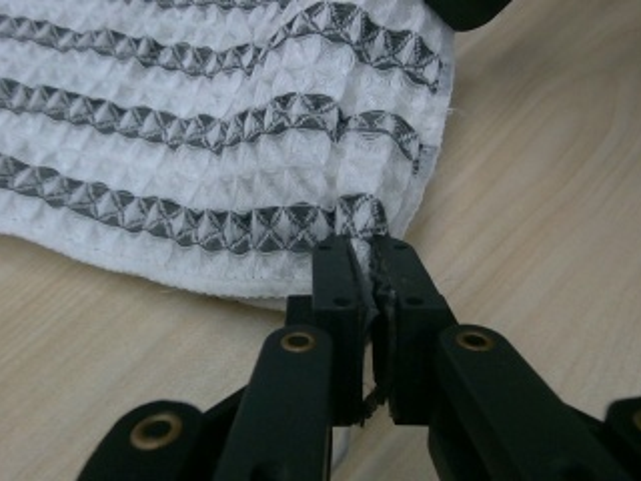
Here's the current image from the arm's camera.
<question>Relative to the camera, is the point at [171, 175] farther off than the point at [367, 125]? (yes/no)</question>
<answer>Yes</answer>
<question>depth of the point at [463, 171]
Tell me briefly.</question>
<answer>Roughly 14.9 cm.</answer>
<question>What's the as-the-crow-flies distance from the point at [23, 97] to the point at [367, 125]? Tell me briefly.</question>
<answer>approx 15.2 cm</answer>
<question>Taking depth into account, what's the distance between the point at [563, 33] and the point at [463, 171]? Tell me briefly.</question>
<answer>8.0 cm</answer>
<question>closer one? the point at [87, 249] / the point at [563, 33]
Tell me briefly.</question>
<answer>Closer: the point at [87, 249]</answer>
<question>The point at [9, 429] vs the point at [23, 97]: is the first one farther from the camera? (yes/no)</question>
<answer>No</answer>
